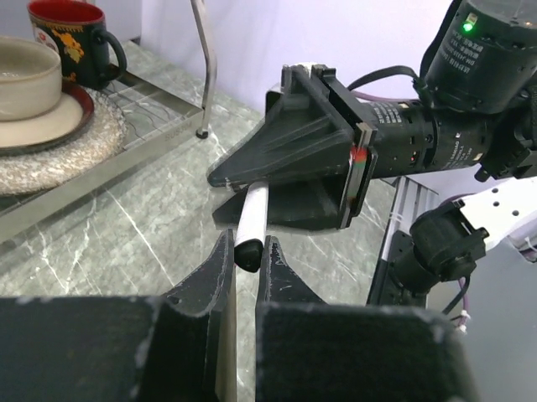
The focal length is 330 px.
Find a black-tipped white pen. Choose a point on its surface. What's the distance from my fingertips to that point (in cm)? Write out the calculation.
Where the fingertips would meet: pixel (254, 242), depth ~ 14.9 cm
Black-tipped white pen: pixel (248, 242), depth ~ 12.9 cm
Forward = object depth - fingertip depth = 12.9 - 14.9 = -2.0 cm
Right of the fingertips ~ -0.1 cm
Down from the fingertips ~ -0.2 cm
Distance = sqrt(forward**2 + right**2 + down**2) = sqrt((-2.0)**2 + (-0.1)**2 + (-0.2)**2) = 2.0 cm
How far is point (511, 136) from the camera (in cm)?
23.1
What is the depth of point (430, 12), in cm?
54.7
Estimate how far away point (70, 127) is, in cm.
44.3
